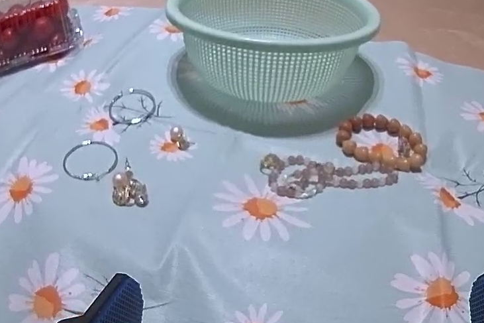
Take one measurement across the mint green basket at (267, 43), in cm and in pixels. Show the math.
True size ≈ 14.8 cm
Edge pixels: (182, 32), (361, 44)
Apparent size = √((361 - 182)² + (44 - 32)²) = 179 px
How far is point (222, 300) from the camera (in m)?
0.221
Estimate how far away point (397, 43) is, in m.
0.478
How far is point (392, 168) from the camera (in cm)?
32.7
